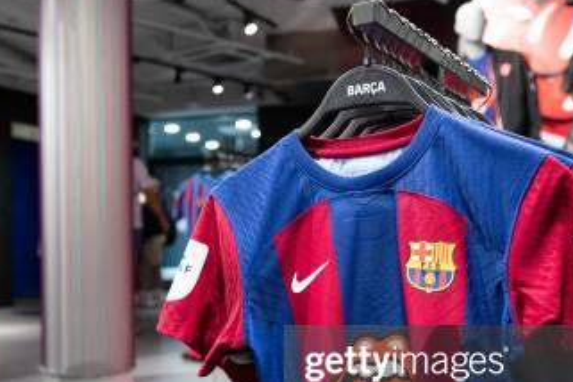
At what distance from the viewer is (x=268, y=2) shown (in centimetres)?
966

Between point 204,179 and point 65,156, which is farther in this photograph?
point 204,179

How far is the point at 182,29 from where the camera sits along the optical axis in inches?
384

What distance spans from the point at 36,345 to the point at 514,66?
4.98 m

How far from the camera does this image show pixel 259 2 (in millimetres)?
9632

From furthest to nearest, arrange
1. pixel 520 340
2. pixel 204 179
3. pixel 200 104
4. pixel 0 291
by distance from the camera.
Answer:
1. pixel 200 104
2. pixel 0 291
3. pixel 204 179
4. pixel 520 340

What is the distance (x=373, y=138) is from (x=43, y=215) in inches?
165

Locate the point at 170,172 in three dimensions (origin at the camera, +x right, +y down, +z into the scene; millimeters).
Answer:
(-2085, -340, 15025)

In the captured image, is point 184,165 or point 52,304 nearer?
point 52,304

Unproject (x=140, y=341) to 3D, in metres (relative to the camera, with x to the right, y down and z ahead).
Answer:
(-1.38, 1.43, 7.78)

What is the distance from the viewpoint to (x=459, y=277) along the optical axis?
1132 mm

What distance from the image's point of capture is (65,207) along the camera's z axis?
199 inches

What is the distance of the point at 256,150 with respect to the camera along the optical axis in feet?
32.9

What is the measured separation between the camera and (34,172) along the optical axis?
12.8 meters

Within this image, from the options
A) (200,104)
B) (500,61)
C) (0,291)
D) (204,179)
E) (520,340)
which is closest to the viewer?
(520,340)

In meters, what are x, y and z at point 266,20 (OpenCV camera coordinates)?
(-0.24, -1.94, 9.81)

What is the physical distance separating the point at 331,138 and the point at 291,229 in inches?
8.0

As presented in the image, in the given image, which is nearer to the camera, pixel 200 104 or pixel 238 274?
pixel 238 274

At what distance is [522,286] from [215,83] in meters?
10.6

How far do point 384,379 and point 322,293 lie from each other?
0.49ft

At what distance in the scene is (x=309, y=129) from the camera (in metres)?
1.32

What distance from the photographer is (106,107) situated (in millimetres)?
5124

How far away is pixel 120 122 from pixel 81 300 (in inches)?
44.8
